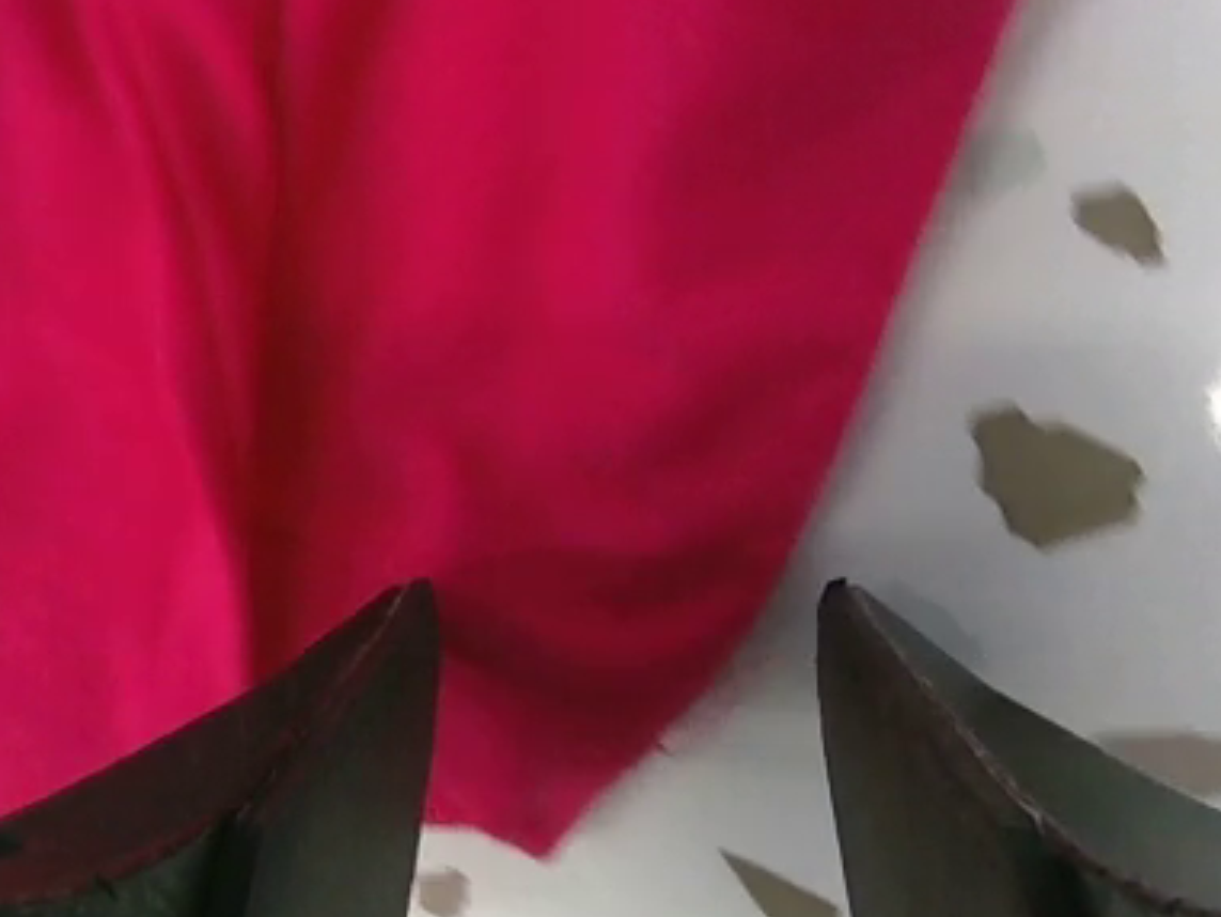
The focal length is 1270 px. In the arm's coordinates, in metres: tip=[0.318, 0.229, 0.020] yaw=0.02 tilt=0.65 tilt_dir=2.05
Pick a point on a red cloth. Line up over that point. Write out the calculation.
Red cloth: at (72, 165)
Going straight down, the gripper lands at: (636, 607)
Gap right in the picture: about -0.073 m
Gap up in the picture: about 0.051 m
Picture right, in the arm's axes = (cos(yaw), sin(yaw)) = (cos(0.02), sin(0.02)) = (1.000, 0.020)
Picture up, in the arm's axes = (-sin(yaw), cos(yaw)) = (-0.020, 1.000)
Move = gap right * picture right + gap up * picture up = -0.073 * (1.000, 0.020) + 0.051 * (-0.020, 1.000) = (-0.074, 0.050) m
Target = tip + move = (0.318, 0.229) + (-0.074, 0.050) = (0.244, 0.279) m
Distance to move = sqrt((-0.074)^2 + 0.050^2) = 0.089 m
Lined up before moving (within 0.02 m)? 0.089 >= 0.02, so no
